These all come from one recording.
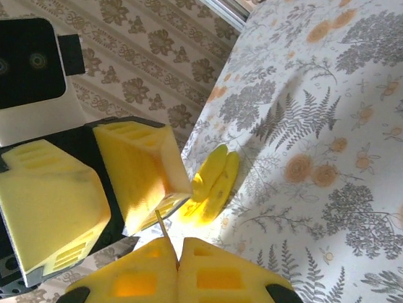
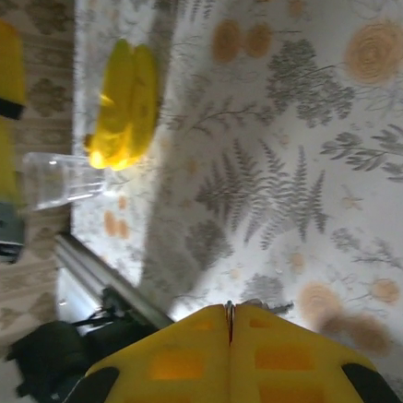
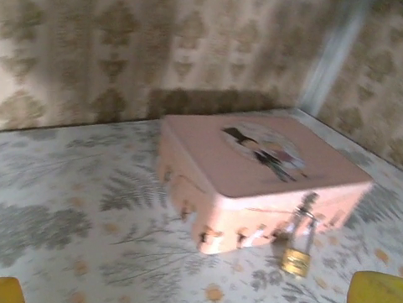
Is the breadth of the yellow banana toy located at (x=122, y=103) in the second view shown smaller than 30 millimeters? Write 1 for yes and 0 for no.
0
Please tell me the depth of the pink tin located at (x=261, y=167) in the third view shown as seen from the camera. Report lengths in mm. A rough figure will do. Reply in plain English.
387 millimeters.
